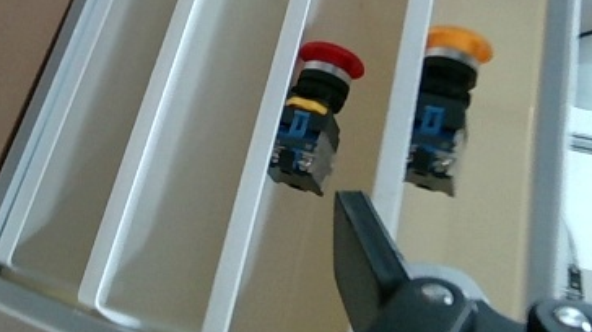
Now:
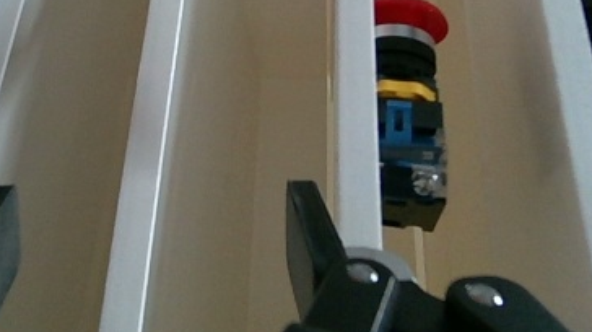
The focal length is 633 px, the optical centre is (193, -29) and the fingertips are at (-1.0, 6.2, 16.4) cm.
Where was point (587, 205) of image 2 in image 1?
[378, 188]
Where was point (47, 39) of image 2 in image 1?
[123, 40]
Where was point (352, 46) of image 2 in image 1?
[276, 73]
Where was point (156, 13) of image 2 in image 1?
[171, 38]
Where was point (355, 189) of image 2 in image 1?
[253, 160]
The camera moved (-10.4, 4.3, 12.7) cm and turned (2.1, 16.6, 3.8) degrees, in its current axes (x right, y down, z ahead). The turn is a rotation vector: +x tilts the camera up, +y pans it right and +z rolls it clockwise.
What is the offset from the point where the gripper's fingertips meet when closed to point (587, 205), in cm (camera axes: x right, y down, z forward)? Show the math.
Match in image 1: (378, 188)
Lens distortion: small
Without the rotation = (378, 188) rotated by (-2.1, -16.6, -3.8) degrees = (205, 198)
Parallax in x = 205 − 587 = -382 px
Pixels from centre = 205 − 193 = 12 px
Depth = (focal length × move right − pixels from centre × move ahead) / parallax = (633 × (-10.4) − 12 × 12.7) / (-382) = (-6583.2 − 152.4) / (-382) = -6735.6 / (-382) = 17.6 cm
Right of the camera ≈ 11.1 cm
Down from the camera ≈ 6.6 cm
Offset = (right, down, depth) − fingertips = (11.1, 6.6, 17.6) − (-1.0, 6.2, 16.4) = (12.1, 0.4, 1.2) cm
Is that point where the fingertips would close? no
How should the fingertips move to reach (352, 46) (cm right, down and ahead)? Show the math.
Match in image 1: (276, 73)
Lens distortion: small
Without the rotation = (276, 73) rotated by (-2.1, -16.6, -3.8) degrees = (99, 98)
Parallax in x = 99 − 352 = -253 px
Pixels from centre = 99 − 193 = -94 px
Depth = (focal length × move right − pixels from centre × move ahead) / parallax = (633 × (-10.4) − (-94) × 12.7) / (-253) = (-6583.2 − (-1193.8)) / (-253) = -5389.4 / (-253) = 21.3 cm
Right of the camera = (x − centre x) × depth / focal length = (352 − 193) × 21.3 / 633 = 5.4 cm
Down from the camera = (y − centre y) × depth / focal length = (46 − (-29)) × 21.3 / 633 = 2.5 cm
Offset = (right, down, depth) − fingertips = (5.4, 2.5, 21.3) − (-1.0, 6.2, 16.4) = (6.4, -3.7, 4.9) cm
Is that point where the fingertips would close? no
